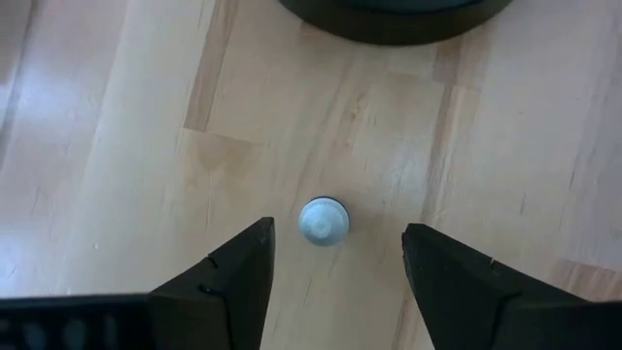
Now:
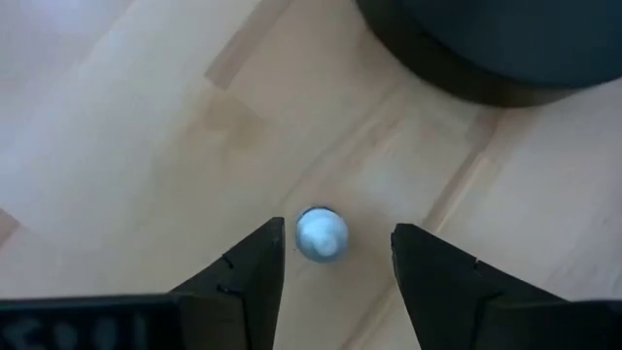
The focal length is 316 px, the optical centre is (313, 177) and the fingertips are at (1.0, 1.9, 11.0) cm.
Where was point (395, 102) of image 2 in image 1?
[356, 75]
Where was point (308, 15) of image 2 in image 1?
[249, 34]
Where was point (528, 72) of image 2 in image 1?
out of view
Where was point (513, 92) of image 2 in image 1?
[462, 15]
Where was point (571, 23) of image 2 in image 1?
out of view
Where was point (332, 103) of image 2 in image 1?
[301, 100]
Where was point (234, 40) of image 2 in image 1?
[197, 85]
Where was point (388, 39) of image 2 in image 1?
[325, 23]
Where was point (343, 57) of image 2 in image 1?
[294, 56]
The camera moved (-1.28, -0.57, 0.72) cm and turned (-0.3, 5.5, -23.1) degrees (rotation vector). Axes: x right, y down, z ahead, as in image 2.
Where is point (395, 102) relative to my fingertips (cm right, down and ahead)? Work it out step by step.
Same point in image 1: (356, 75)
Lens distortion: small
Without the rotation = (356, 75) rotated by (0.3, -5.5, 23.1) degrees = (363, 93)
Parallax in x = 363 - 395 = -32 px
Pixels from centre = 363 - 313 = 50 px
Depth = (focal length * move right - pixels from centre * move ahead) / parallax = (316 * (-1.28) - 50 * 0.72) / (-32) = (-404.48 - 36) / (-32) = -440.48 / (-32) = 13.8 cm
Right of the camera = (x - centre x) * depth / focal length = (395 - 313) * 13.8 / 316 = 3.6 cm
Down from the camera = (y - centre y) * depth / focal length = (102 - 177) * 13.8 / 316 = -3.3 cm
Offset = (right, down, depth) - fingertips = (3.6, -3.3, 13.8) - (1.0, 1.9, 11.0) = (2.6, -5.2, 2.8) cm
Would closing now pinch that exact spot? no
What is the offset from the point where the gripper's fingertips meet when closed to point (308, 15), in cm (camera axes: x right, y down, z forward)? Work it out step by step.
Same point in image 1: (249, 34)
Lens distortion: small
Without the rotation = (249, 34) rotated by (0.3, -5.5, 23.1) degrees = (281, 10)
Parallax in x = 281 - 308 = -27 px
Pixels from centre = 281 - 313 = -32 px
Depth = (focal length * move right - pixels from centre * move ahead) / parallax = (316 * (-1.28) - (-32) * 0.72) / (-27) = (-404.48 - (-23.04)) / (-27) = -381.44 / (-27) = 14.1 cm
Right of the camera = (x - centre x) * depth / focal length = (308 - 313) * 14.1 / 316 = -0.2 cm
Down from the camera = (y - centre y) * depth / focal length = (15 - 177) * 14.1 / 316 = -7.2 cm
Offset = (right, down, depth) - fingertips = (-0.2, -7.2, 14.1) - (1.0, 1.9, 11.0) = (-1.2, -9.1, 3.1) cm
Would closing now pinch that exact spot? no
